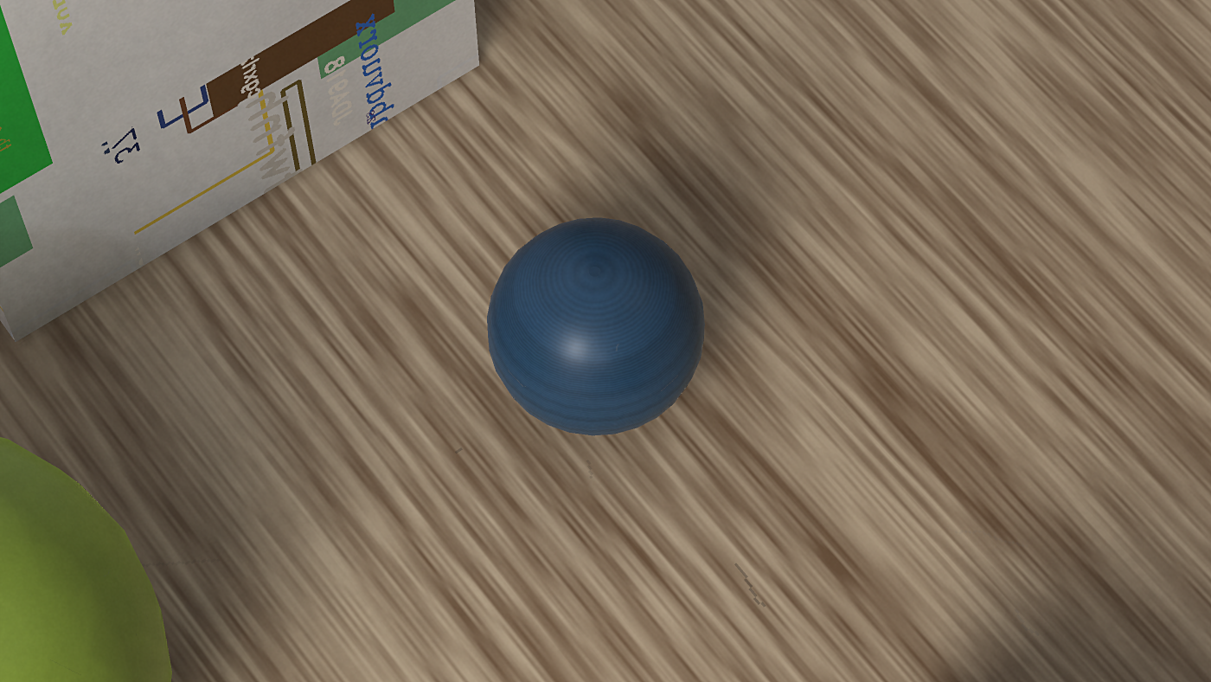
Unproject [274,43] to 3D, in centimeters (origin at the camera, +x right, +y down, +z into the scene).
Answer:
(-5.1, -4.6, 43.1)

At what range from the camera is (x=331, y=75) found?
44.8 centimetres

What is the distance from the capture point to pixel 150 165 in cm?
43.5

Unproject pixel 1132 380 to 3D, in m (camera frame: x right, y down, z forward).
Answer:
(0.084, 0.006, 0.444)

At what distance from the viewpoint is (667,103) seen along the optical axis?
1.544ft

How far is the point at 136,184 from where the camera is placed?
43.6 centimetres

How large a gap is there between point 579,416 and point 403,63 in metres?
0.074

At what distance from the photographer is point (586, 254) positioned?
0.418 metres

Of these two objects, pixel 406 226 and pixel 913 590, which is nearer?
pixel 913 590

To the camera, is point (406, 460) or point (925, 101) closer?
point (406, 460)

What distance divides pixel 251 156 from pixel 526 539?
7.8 cm

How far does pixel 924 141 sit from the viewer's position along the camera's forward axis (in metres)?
0.466

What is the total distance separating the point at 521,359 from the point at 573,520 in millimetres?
30

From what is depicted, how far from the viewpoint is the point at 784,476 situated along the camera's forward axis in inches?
17.19

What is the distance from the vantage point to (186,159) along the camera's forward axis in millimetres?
440

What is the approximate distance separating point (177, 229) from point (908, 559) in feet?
0.424
